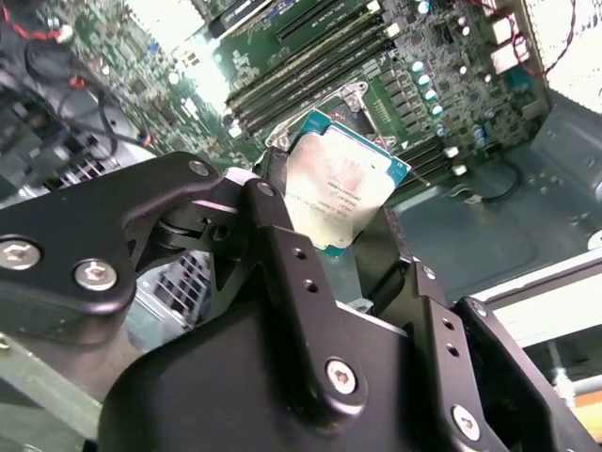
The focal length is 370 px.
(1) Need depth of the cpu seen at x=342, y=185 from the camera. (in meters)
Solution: Approx. 0.145 meters.
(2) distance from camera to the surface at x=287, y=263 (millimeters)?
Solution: Approx. 81 millimeters.
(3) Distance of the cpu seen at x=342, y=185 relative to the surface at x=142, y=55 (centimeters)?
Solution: Approx. 25.0 centimeters.
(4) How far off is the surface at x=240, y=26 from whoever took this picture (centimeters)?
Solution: Approx. 22.7 centimeters.
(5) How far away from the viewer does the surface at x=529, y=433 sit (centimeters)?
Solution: Approx. 8.3 centimeters.
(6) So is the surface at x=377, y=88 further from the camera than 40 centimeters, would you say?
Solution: No.
